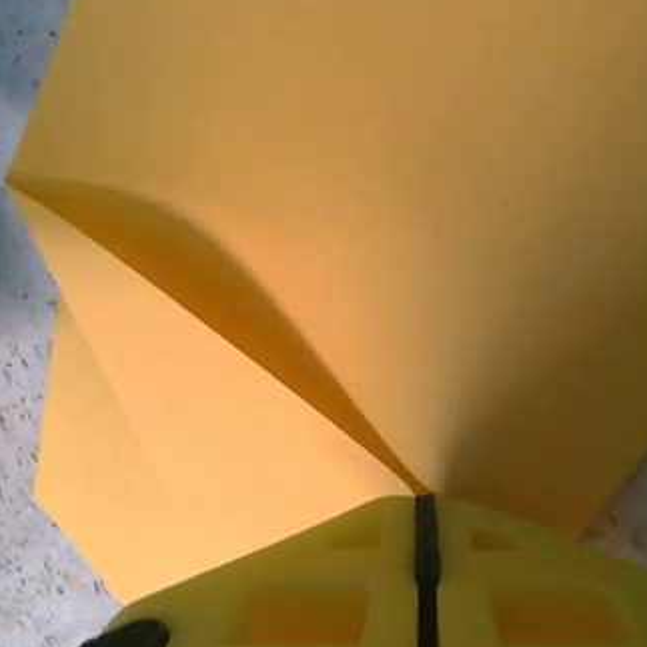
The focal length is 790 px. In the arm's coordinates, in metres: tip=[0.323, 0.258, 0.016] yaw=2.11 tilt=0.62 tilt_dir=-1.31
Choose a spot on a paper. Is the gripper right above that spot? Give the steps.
Paper: pixel (473, 73)
Spot straight below the gripper: (460, 506)
Offset right in the image ≈ 0.002 m
Offset up in the image ≈ 0.054 m
Image right, in the arm's axes = (cos(yaw), sin(yaw)) = (cos(2.11), sin(2.11)) = (-0.513, 0.858)
Image up, in the arm's axes = (-sin(yaw), cos(yaw)) = (-0.858, -0.513)
Move = offset right · image right + offset up · image up = 0.002 · (-0.513, 0.858) + 0.054 · (-0.858, -0.513) = (-0.047, -0.026) m
Target = tip + move = (0.323, 0.258) + (-0.047, -0.026) = (0.276, 0.232) m
Distance to move = √((-0.047)² + (-0.026)²) = 0.054 m
Lined up (within 0.02 m)? 0.054 ≥ 0.02, so no
